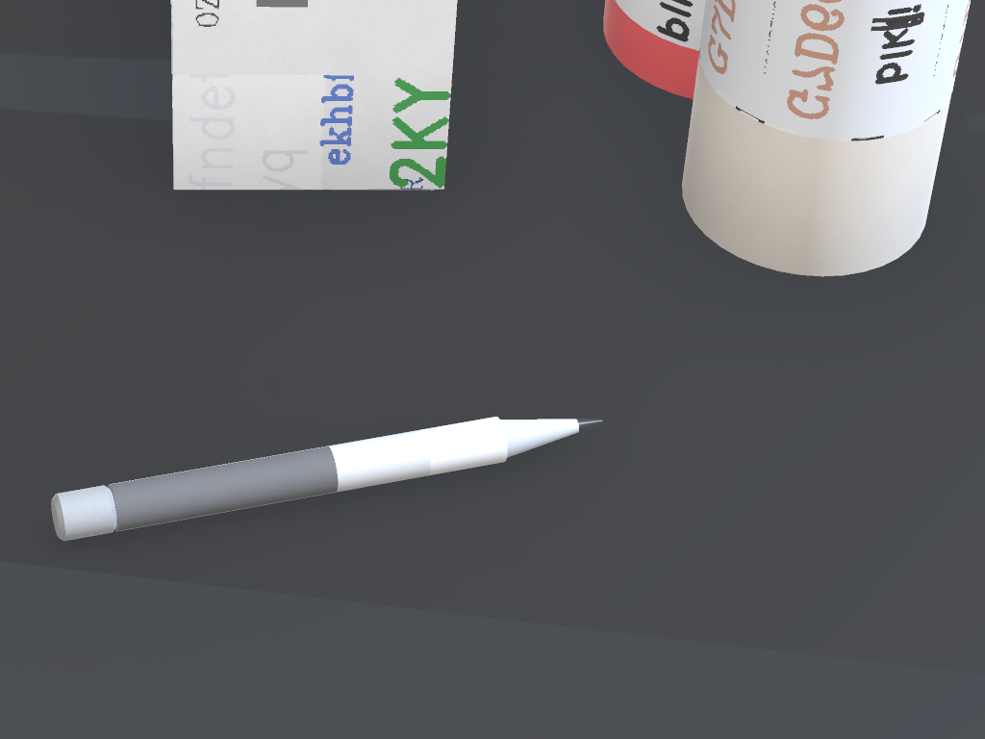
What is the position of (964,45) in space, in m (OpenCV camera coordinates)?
(0.123, -0.085, 0.806)

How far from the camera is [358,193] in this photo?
0.742 metres

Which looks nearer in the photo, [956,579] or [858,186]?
[956,579]

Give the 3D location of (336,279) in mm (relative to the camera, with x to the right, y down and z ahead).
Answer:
(-36, -21, 717)

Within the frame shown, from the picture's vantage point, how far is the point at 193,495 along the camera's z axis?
647 mm

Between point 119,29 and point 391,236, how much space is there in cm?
10.6

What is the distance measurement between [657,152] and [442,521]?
144 millimetres

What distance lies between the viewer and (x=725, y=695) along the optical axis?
24.62 inches

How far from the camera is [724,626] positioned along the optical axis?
0.640 metres

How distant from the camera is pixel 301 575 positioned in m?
0.643

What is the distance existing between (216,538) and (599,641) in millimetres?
84

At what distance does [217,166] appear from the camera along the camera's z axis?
73.4cm

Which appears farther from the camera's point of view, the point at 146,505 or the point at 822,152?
the point at 822,152

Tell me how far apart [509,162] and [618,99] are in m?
0.040

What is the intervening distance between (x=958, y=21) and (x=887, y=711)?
0.167 metres

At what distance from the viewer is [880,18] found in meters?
0.681

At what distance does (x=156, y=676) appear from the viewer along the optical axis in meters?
0.619

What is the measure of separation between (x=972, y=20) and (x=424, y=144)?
0.168 m

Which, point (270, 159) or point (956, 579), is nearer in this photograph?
point (956, 579)

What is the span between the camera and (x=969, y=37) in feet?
2.653

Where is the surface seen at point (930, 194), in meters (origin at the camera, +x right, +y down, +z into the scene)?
(0.105, -0.042, 0.739)
